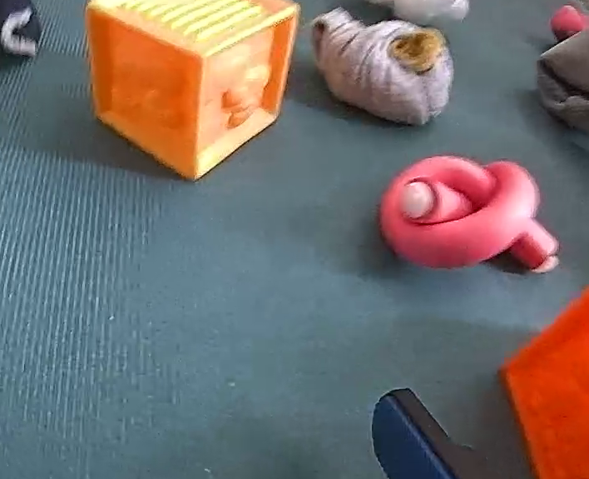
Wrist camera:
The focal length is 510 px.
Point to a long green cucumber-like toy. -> This photo doesn't show any long green cucumber-like toy.
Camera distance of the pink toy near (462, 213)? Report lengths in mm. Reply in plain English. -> Measured from the camera, the pink toy near (462, 213) is 164 millimeters away.
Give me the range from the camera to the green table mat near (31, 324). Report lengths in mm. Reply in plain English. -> In this image, the depth of the green table mat near (31, 324) is roughly 130 millimeters.
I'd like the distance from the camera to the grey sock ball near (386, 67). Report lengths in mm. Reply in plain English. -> From the viewpoint of this photo, the grey sock ball near (386, 67) is 204 millimeters away.
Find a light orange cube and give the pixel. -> (190, 78)
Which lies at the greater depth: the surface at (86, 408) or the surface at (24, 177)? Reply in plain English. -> As for the surface at (86, 408) and the surface at (24, 177), the farther away is the surface at (24, 177).
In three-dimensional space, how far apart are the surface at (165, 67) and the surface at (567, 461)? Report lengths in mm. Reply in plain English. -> Going straight from the surface at (165, 67) to the surface at (567, 461) covers 171 millimeters.
